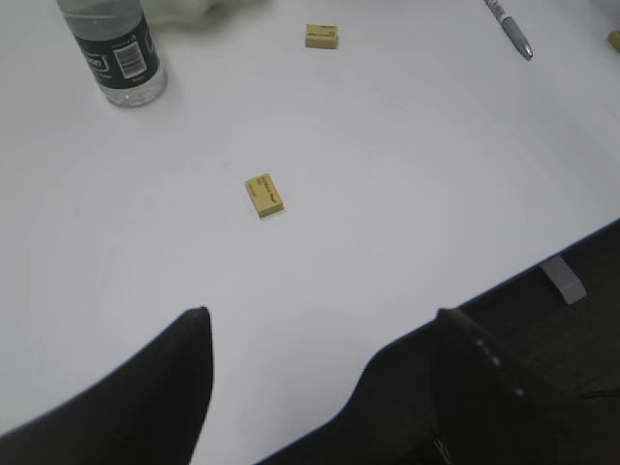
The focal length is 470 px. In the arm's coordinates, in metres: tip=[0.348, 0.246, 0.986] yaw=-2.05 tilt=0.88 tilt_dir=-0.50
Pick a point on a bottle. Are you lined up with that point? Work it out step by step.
Bottle: pixel (108, 28)
Where the gripper would land if it went straight down: (304, 429)
Offset right in the image ≈ -0.157 m
Offset up in the image ≈ 0.274 m
Image right, in the arm's axes = (cos(yaw), sin(yaw)) = (cos(-2.05), sin(-2.05)) = (-0.461, -0.887)
Image up, in the arm's axes = (-sin(yaw), cos(yaw)) = (0.887, -0.461)
Move = offset right × image right + offset up × image up = -0.157 × (-0.461, -0.887) + 0.274 × (0.887, -0.461) = (0.315, 0.013) m
Goal = tip + move = (0.348, 0.246) + (0.315, 0.013) = (0.663, 0.259) m
Distance to move = √(0.315² + 0.013²) = 0.315 m
Lined up (within 0.02 m)? 0.315 ≥ 0.02, so no
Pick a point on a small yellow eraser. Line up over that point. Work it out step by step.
Small yellow eraser: pixel (262, 188)
Where the gripper would land if it went straight down: (304, 429)
Offset right in the image ≈ -0.038 m
Offset up in the image ≈ 0.177 m
Image right, in the arm's axes = (cos(yaw), sin(yaw)) = (cos(-2.05), sin(-2.05)) = (-0.461, -0.887)
Image up, in the arm's axes = (-sin(yaw), cos(yaw)) = (0.887, -0.461)
Move = offset right × image right + offset up × image up = -0.038 × (-0.461, -0.887) + 0.177 × (0.887, -0.461) = (0.175, -0.048) m
Goal = tip + move = (0.348, 0.246) + (0.175, -0.048) = (0.523, 0.198) m
Distance to move = √(0.175² + (-0.048)²) = 0.181 m
Already lined up (within 0.02 m)? 0.181 ≥ 0.02, so no
